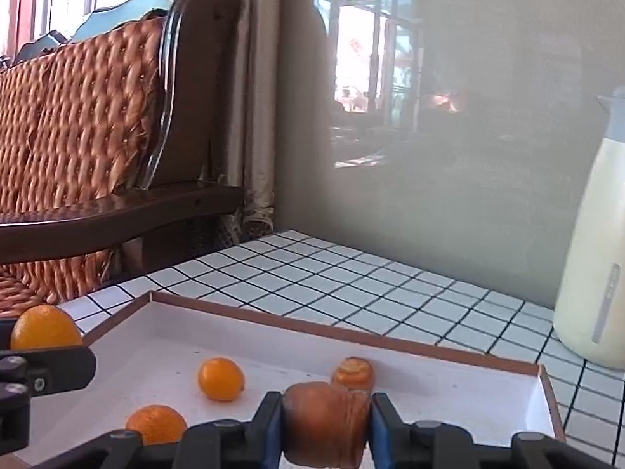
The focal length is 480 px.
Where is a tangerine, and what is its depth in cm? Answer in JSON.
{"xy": [219, 377], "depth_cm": 33.3}
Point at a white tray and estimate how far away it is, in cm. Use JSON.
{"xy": [149, 349], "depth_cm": 39.6}
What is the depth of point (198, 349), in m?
0.404
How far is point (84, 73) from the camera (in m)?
0.762
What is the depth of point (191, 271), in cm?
57.9
